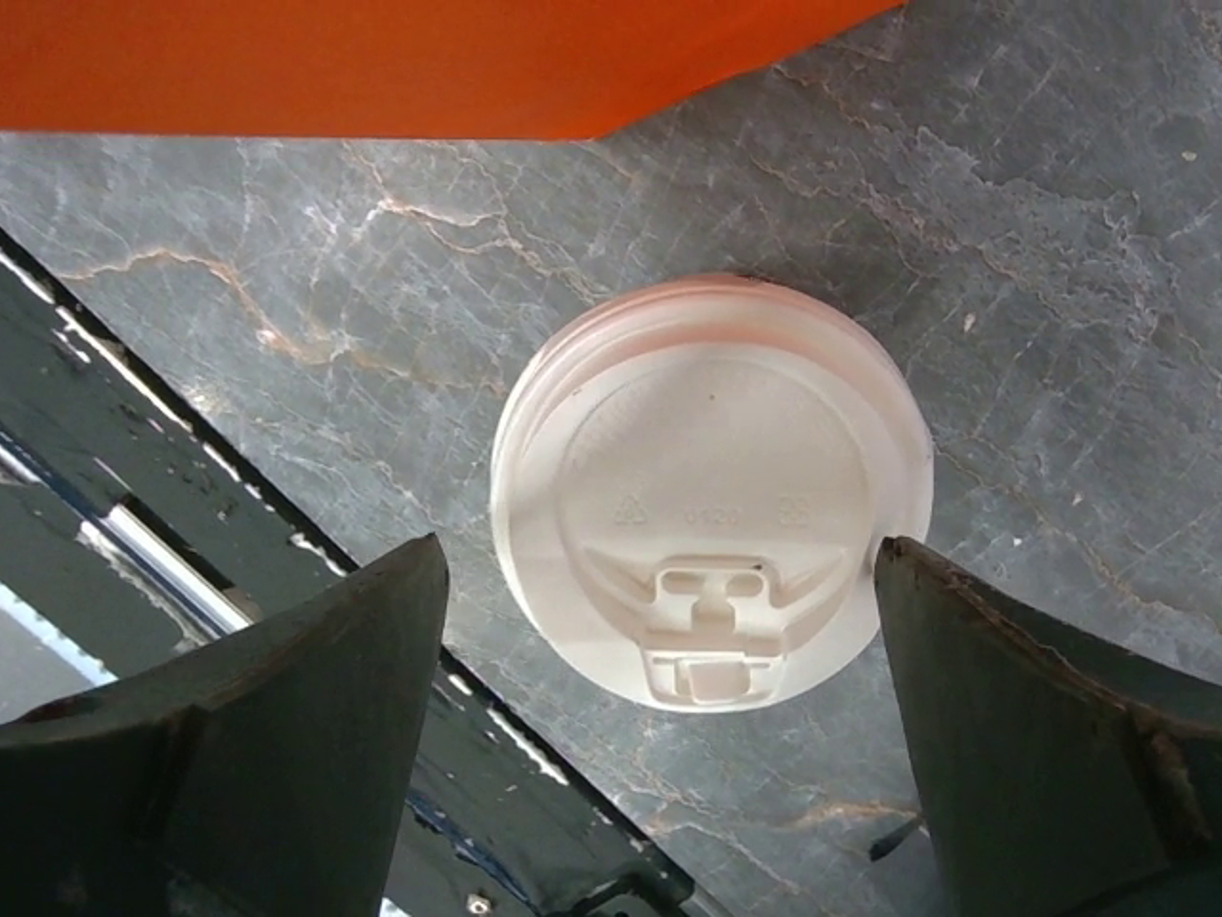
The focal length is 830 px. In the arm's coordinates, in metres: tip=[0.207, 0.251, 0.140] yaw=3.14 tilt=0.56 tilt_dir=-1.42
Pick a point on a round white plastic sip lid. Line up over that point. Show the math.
Round white plastic sip lid: at (715, 440)
Where the gripper would land: (663, 538)
Offset right in the picture ≈ 0.010 m
Offset up in the picture ≈ 0.020 m
Picture right, in the arm's axes = (cos(yaw), sin(yaw)) = (cos(3.14), sin(3.14)) = (-1.000, 0.002)
Picture up, in the arm's axes = (-sin(yaw), cos(yaw)) = (-0.002, -1.000)
Move = offset right × picture right + offset up × picture up = 0.010 × (-1.000, 0.002) + 0.020 × (-0.002, -1.000) = (-0.010, -0.020) m
New position = tip + move = (0.207, 0.251) + (-0.010, -0.020) = (0.197, 0.231) m
Length of the move = √((-0.010)² + (-0.020)²) = 0.022 m
Lined up to begin with (within 0.02 m)? 0.022 ≥ 0.02, so no
